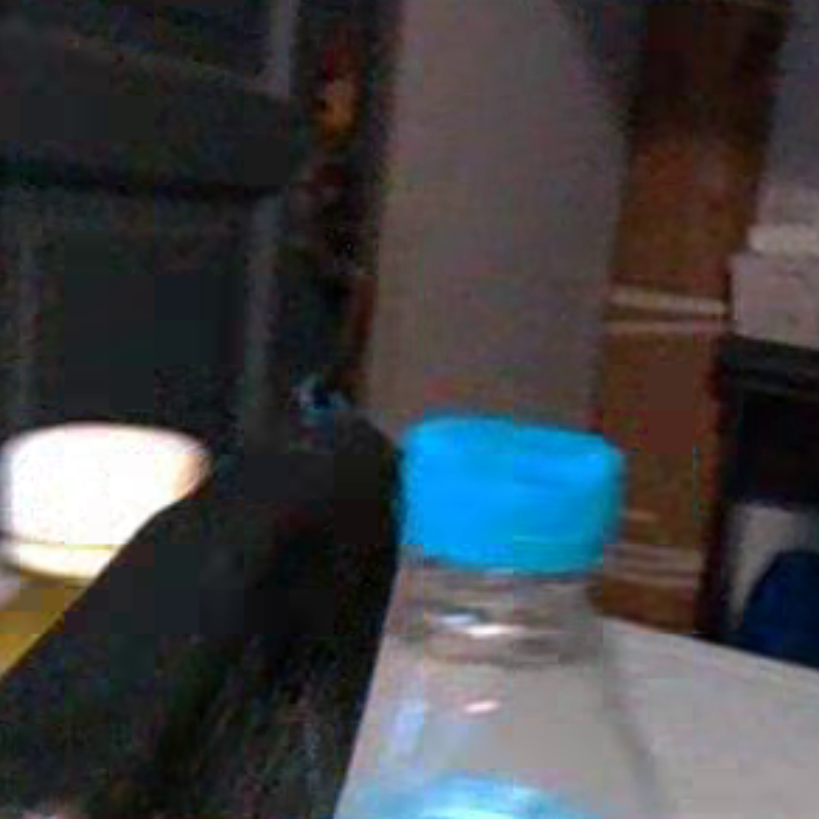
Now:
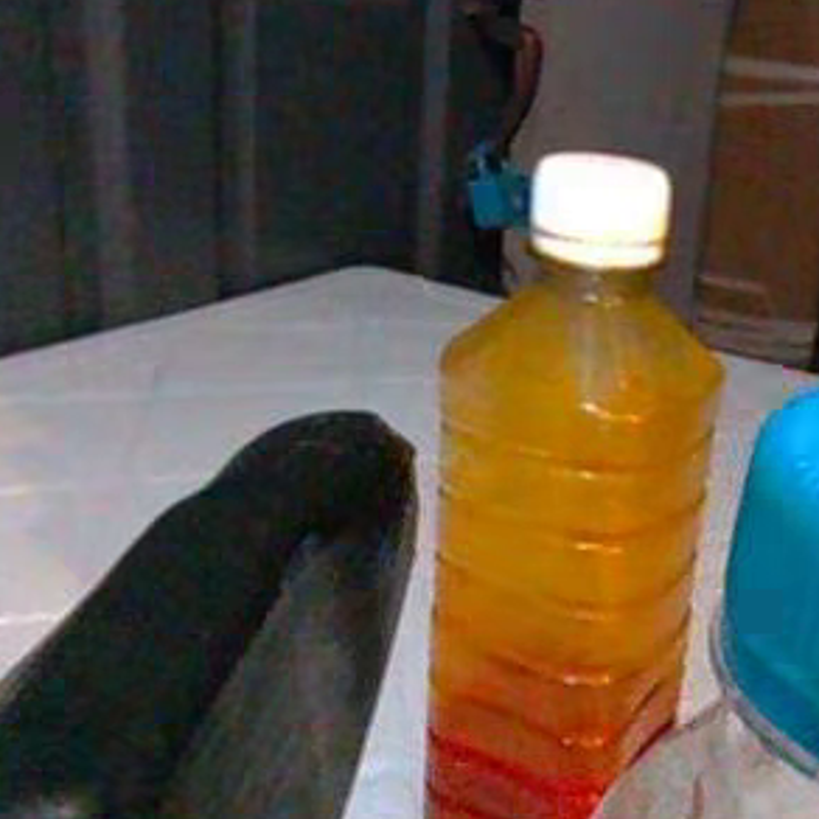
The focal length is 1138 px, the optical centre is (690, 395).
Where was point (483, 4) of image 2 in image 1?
[314, 238]
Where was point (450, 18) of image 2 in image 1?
[274, 251]
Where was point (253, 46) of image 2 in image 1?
[33, 275]
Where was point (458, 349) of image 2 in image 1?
moved
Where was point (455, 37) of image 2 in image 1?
[280, 270]
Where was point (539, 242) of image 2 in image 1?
moved
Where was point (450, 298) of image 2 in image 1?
hidden
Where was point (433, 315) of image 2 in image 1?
hidden
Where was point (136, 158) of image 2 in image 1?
out of view
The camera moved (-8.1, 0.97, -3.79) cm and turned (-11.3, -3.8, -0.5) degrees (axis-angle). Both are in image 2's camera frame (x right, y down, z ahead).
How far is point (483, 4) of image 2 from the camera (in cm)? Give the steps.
Same point in image 1: (314, 238)
Lens distortion: small
Without the rotation = (314, 238) rotated by (11.3, 3.8, 0.5) degrees = (383, 2)
Shift in x = 383 - 483 = -100 px
Pixels from centre = 383 - 690 = -307 px
Depth = (focal length × move right - pixels from centre × move ahead) / shift = (1138 × (-8.1) - (-307) × (-3.79)) / (-100) = (-9217.8 - 1163.53) / (-100) = -10381.33 / (-100) = 103.8 cm
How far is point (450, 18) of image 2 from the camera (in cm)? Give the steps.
Same point in image 1: (274, 251)
Lens distortion: small
Without the rotation = (274, 251) rotated by (11.3, 3.8, 0.5) degrees = (343, 16)
Shift in x = 343 - 450 = -107 px
Pixels from centre = 343 - 690 = -347 px
Depth = (focal length × move right - pixels from centre × move ahead) / shift = (1138 × (-8.1) - (-347) × (-3.79)) / (-107) = (-9217.8 - 1315.13) / (-107) = -10532.93 / (-107) = 98.4 cm
